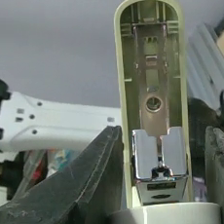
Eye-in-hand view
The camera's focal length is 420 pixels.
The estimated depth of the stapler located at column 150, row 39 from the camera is 17 cm.
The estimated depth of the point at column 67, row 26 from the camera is 75 cm.
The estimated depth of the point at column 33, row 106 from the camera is 51 cm.
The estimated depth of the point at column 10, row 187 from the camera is 166 cm.
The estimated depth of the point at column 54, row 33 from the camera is 76 cm.
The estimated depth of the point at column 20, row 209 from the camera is 8 cm.
